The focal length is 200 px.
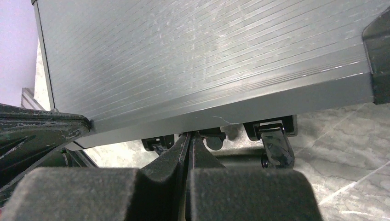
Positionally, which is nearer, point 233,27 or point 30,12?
point 233,27

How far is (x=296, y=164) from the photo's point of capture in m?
0.17

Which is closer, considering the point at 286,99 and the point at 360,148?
the point at 286,99

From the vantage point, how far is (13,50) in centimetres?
49.6

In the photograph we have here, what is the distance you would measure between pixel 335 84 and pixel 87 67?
0.17 m

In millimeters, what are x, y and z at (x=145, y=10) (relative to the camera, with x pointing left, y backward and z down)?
(33, -124, -62)

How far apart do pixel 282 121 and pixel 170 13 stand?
10.0cm

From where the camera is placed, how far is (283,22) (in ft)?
0.27

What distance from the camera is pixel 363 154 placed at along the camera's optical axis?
0.15m

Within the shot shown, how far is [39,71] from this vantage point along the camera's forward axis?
1.582ft

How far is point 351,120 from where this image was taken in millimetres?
151

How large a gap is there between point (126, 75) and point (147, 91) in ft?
0.08

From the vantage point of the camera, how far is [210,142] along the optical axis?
7.41 inches

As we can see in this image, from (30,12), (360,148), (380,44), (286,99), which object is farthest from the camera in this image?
(30,12)

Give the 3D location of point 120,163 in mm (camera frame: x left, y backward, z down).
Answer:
(126, -322, 88)

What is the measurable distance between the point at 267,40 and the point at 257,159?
116mm

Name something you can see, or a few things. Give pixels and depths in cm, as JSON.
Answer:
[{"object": "black latches", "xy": [276, 143], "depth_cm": 14.9}]

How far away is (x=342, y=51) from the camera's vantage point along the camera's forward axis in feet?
0.23
